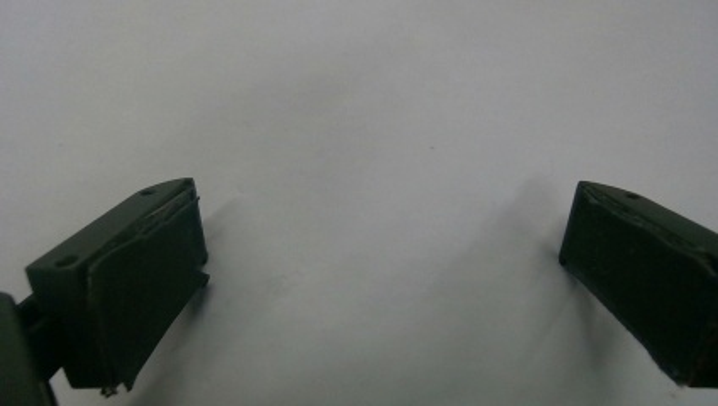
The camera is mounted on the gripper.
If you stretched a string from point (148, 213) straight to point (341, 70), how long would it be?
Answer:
Estimated: 3.1 in.
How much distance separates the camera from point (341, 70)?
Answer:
About 4.8 in.
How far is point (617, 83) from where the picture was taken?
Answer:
It's 4.9 in away.
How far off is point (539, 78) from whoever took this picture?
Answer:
Estimated at 4.9 in.
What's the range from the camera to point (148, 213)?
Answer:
Approximately 2.6 in.
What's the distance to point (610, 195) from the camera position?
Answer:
2.7 in from the camera.
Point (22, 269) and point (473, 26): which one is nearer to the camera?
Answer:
point (22, 269)
